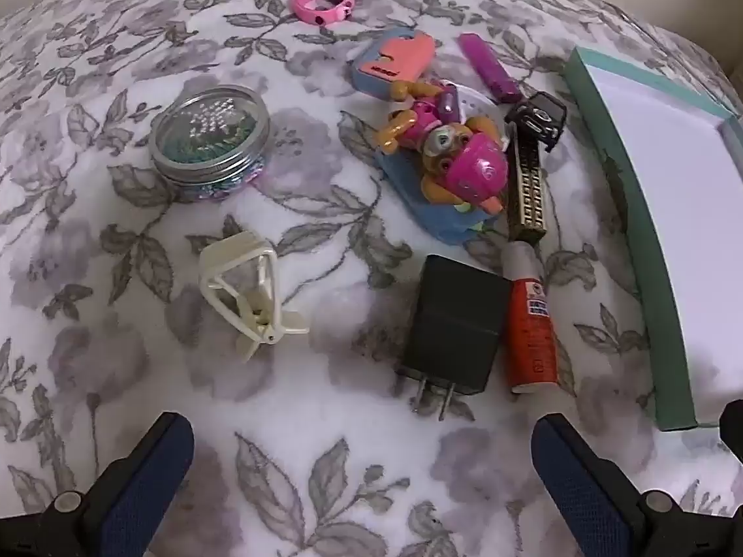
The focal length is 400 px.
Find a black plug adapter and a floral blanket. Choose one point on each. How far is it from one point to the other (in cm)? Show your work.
Black plug adapter: at (458, 322), depth ≈ 16.4 cm
Floral blanket: at (345, 544), depth ≈ 15.5 cm
Offset across the image ≈ 10.9 cm
Depth offset = 16.4 - 15.5 = 0.9 cm
Straight-line distance = √(offset across the image² + depth offset²) = √(10.9² + 0.9²) = 10.9 cm
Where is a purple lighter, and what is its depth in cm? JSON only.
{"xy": [493, 75], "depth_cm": 25.1}
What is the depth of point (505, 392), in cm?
18.2
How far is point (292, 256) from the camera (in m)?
0.20
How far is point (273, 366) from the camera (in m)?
0.18
